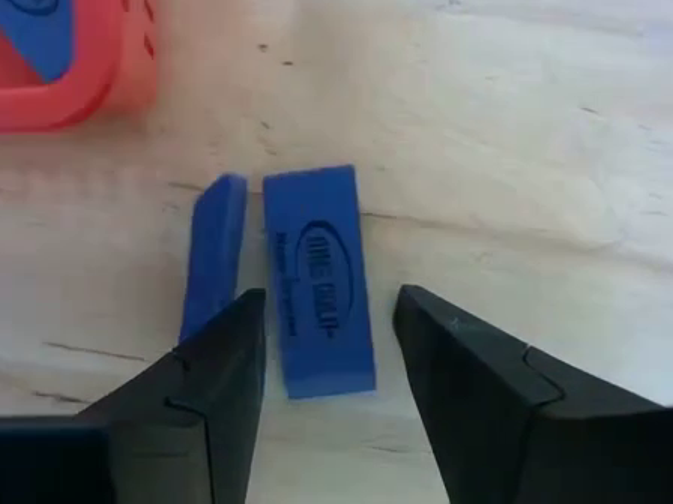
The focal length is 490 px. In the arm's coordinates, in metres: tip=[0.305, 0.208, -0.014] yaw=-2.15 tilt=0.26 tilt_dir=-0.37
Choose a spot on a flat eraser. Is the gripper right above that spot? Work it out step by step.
Flat eraser: pixel (319, 278)
Going straight down, the gripper lands at: (345, 315)
Offset right in the picture ≈ -0.006 m
Offset up in the picture ≈ 0.009 m
Picture right, in the arm's axes = (cos(yaw), sin(yaw)) = (cos(-2.15), sin(-2.15)) = (-0.547, -0.837)
Picture up, in the arm's axes = (-sin(yaw), cos(yaw)) = (0.837, -0.547)
Move = offset right × picture right + offset up × picture up = -0.006 × (-0.547, -0.837) + 0.009 × (0.837, -0.547) = (0.011, 0.000) m
Goal = tip + move = (0.305, 0.208) + (0.011, 0.000) = (0.316, 0.208) m
Length of the move = √(0.011² + 0.000²) = 0.011 m
Lined up (within 0.02 m)? 0.011 < 0.02, so yes
